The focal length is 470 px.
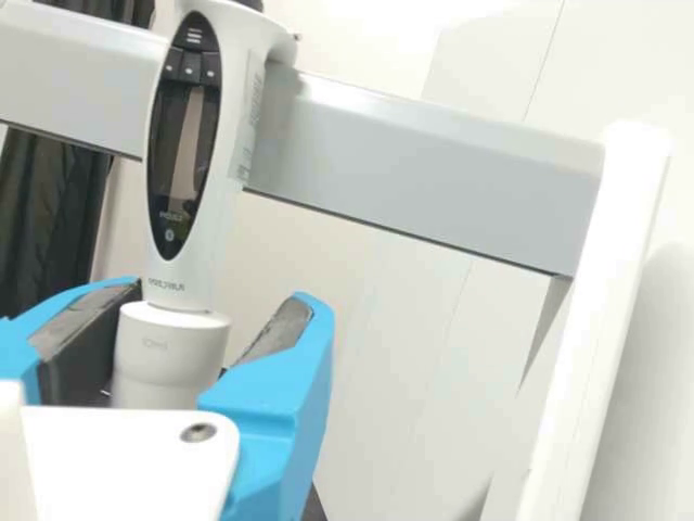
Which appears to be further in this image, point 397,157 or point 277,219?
point 277,219

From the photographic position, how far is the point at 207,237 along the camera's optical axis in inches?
5.77

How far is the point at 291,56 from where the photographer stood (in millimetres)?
181

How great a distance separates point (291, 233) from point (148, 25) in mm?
517

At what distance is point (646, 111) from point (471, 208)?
0.116m

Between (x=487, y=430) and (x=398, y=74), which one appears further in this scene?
(x=398, y=74)

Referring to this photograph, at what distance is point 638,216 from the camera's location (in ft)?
0.547

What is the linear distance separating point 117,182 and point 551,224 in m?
1.084

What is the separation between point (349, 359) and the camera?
1.494ft

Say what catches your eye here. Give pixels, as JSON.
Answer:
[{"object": "pipette", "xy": [174, 345]}]

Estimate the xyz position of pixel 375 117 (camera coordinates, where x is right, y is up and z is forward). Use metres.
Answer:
(0.009, 0.054, 0.180)

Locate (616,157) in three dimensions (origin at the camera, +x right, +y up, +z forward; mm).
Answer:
(95, 37, 172)

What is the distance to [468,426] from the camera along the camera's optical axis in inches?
11.06

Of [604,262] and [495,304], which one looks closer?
[604,262]

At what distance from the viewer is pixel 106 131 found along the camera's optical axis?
0.190m

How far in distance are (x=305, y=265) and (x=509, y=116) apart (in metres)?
0.755

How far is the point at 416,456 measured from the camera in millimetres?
322

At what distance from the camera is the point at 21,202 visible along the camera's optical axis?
3.394 feet
